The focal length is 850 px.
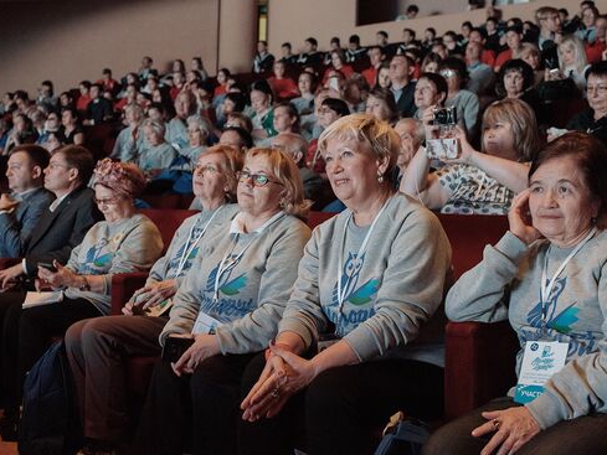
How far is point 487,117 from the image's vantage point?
2547mm

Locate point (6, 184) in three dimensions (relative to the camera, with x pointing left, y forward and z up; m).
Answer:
(2.74, 7.82, 0.40)

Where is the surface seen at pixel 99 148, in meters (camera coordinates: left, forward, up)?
(2.03, 8.45, 0.79)

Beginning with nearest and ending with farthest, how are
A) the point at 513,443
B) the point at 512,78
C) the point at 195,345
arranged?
the point at 513,443, the point at 195,345, the point at 512,78

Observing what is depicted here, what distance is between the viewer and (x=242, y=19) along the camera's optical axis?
41.1 feet

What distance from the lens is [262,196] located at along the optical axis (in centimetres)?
243

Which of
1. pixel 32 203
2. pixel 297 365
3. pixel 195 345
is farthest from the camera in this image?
pixel 32 203

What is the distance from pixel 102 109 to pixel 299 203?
773 centimetres

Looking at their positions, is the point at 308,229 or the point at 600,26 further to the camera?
the point at 600,26

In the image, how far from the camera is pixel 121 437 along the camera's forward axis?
2.54 meters

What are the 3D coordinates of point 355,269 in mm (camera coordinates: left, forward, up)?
(-126, 2054, -102)

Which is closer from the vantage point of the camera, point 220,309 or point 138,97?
point 220,309

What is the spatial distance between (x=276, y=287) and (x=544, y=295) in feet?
2.72

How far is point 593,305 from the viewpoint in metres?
1.62

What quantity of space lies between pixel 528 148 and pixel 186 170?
364 cm

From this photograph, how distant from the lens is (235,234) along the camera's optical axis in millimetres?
2526

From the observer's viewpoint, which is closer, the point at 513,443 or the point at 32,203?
the point at 513,443

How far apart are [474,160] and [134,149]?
515cm

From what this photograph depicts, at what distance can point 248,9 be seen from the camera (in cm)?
1250

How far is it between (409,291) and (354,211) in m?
0.31

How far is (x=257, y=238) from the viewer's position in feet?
7.99

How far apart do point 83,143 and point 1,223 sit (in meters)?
4.60

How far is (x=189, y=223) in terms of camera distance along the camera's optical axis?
2.97 m
